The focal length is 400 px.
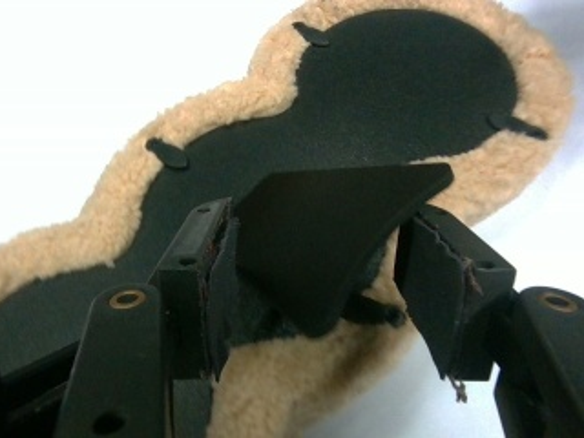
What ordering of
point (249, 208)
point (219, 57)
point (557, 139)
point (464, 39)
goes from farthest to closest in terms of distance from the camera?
point (219, 57) > point (464, 39) > point (557, 139) > point (249, 208)

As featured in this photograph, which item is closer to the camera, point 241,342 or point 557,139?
point 241,342

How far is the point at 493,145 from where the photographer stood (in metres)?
0.142

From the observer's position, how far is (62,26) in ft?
0.808

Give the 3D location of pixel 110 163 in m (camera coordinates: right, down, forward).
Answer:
(-0.069, -0.021, 0.148)

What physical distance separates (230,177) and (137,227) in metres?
0.038

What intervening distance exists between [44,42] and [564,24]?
0.299 meters

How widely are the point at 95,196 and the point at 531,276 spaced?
6.40 inches

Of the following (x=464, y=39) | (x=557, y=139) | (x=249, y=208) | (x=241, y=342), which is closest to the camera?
(x=241, y=342)

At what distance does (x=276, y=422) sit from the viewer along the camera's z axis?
0.109m

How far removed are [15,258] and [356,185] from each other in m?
0.116

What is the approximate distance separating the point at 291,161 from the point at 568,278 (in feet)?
0.363

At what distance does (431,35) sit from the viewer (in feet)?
0.572

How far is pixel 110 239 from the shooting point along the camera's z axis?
0.440ft

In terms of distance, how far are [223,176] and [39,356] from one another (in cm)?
8.1

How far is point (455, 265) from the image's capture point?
76 mm

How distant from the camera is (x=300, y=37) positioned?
7.03 inches

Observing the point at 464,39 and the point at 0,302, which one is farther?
the point at 464,39

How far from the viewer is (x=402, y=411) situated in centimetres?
13.0

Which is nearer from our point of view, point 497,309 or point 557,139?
point 497,309

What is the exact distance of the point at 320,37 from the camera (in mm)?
179

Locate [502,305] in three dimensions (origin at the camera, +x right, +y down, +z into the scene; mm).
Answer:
(38, 16, 73)

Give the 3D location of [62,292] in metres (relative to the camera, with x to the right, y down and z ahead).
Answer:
(-0.076, 0.024, 0.128)
